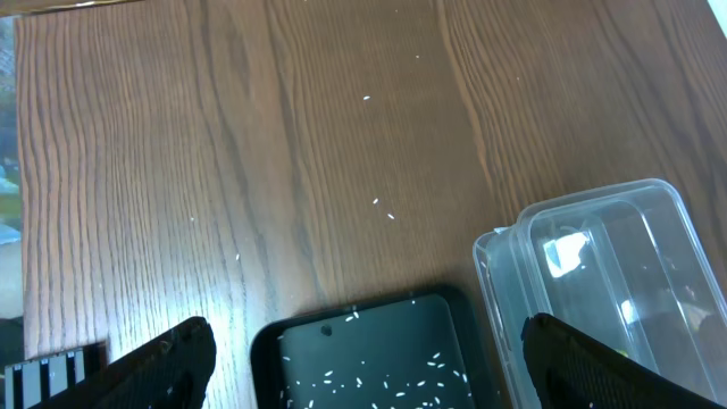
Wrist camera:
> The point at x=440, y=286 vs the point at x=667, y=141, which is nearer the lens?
the point at x=440, y=286
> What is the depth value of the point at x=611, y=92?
approximately 41 centimeters
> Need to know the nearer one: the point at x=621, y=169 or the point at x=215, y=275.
the point at x=215, y=275
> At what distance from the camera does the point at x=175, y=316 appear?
approximately 32 centimeters
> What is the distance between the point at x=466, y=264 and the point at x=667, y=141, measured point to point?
approximately 27 centimeters
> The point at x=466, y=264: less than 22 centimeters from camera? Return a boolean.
false
